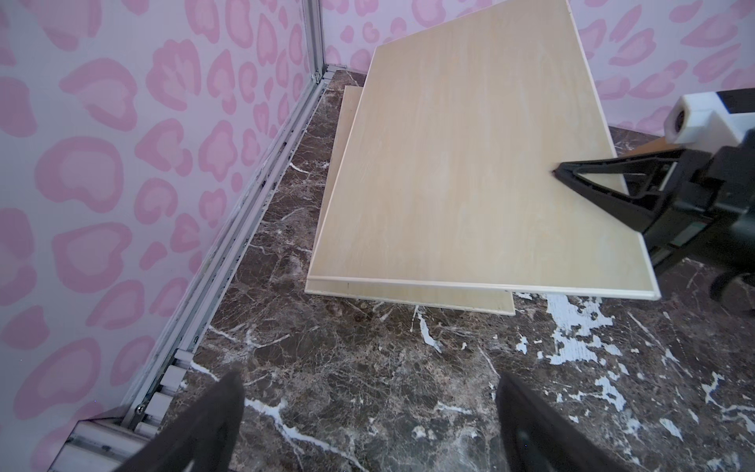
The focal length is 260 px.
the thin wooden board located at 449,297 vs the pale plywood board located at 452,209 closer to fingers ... the pale plywood board
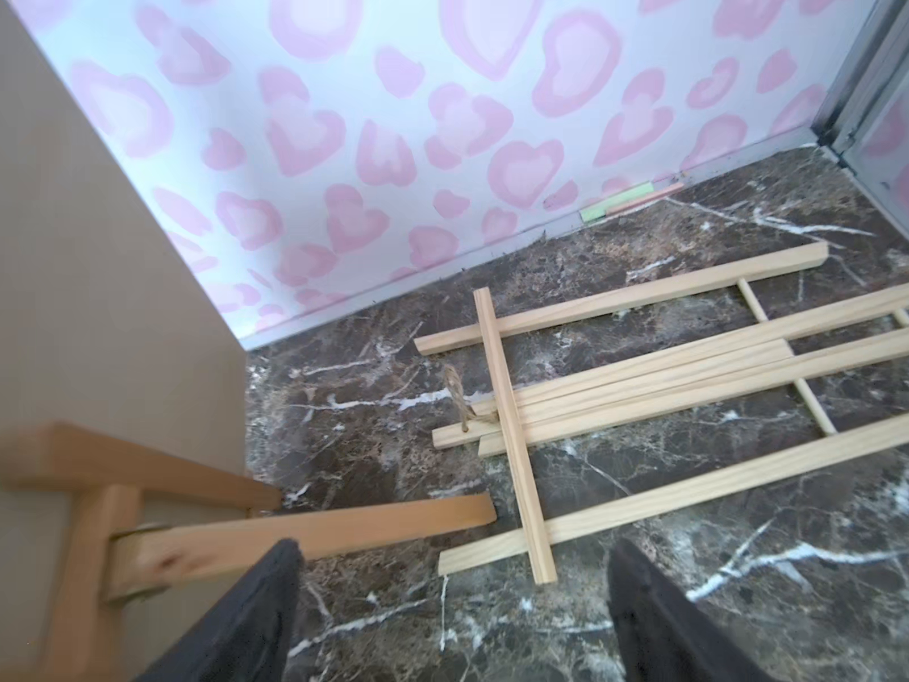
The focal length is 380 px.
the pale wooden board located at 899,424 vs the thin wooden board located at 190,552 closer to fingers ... the thin wooden board
